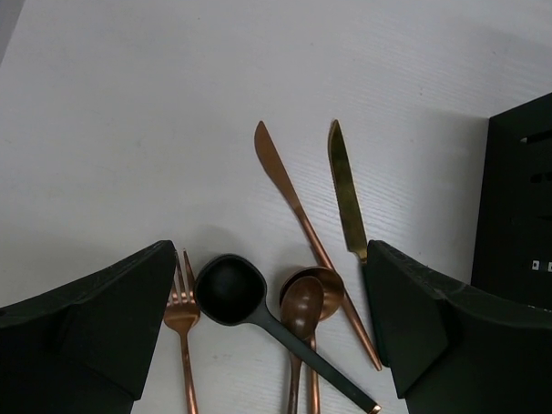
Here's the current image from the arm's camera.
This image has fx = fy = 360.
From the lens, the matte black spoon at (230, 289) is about 24.4 cm away.
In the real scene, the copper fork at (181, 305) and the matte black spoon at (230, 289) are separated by 3.8 cm, point to point.
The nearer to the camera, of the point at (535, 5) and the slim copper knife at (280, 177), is the slim copper knife at (280, 177).
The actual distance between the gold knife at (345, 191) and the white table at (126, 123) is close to 17.1 cm.
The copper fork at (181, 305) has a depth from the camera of 25.2 cm.
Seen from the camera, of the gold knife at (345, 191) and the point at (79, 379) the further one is the gold knife at (345, 191).
